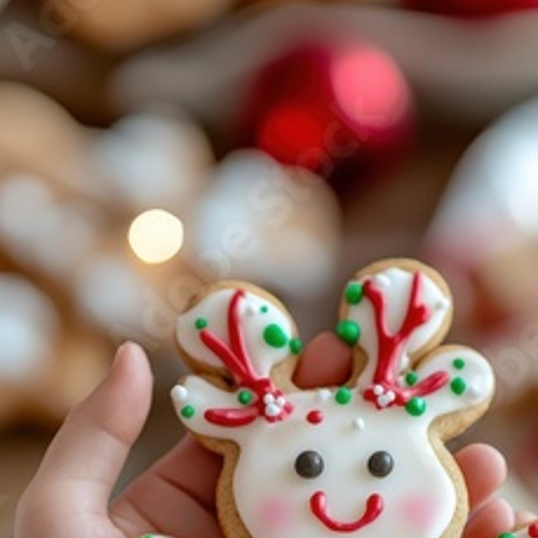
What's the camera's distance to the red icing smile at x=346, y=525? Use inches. Around 19 in
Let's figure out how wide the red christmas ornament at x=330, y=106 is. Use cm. Around 6 cm
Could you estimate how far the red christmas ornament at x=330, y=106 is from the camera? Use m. Around 0.69 m
